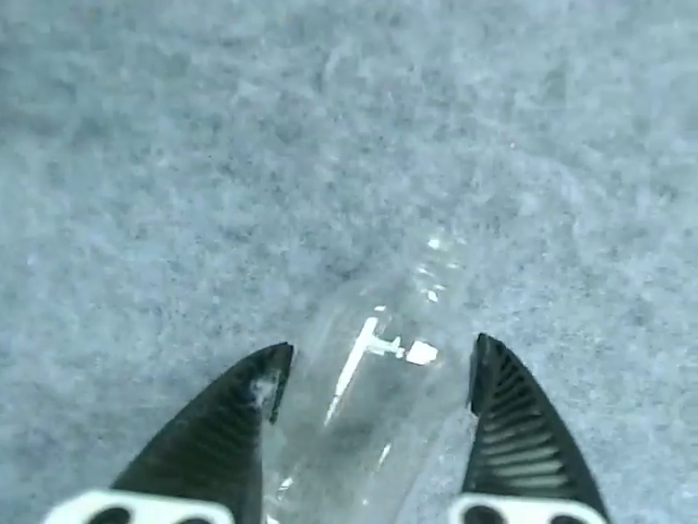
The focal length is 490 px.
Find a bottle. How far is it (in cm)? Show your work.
Pixel: (374, 388)
Edges: (301, 359), (451, 413)
Apparent size = √((451 - 301)² + (413 - 359)²) = 159 px
Actual size ≈ 4.7 cm
Distance = focal length · actual size / apparent size = 490 · 4.7 / 159 = 14.5 cm
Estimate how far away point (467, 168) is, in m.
0.12
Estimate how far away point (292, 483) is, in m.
0.14
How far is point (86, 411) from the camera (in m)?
0.14
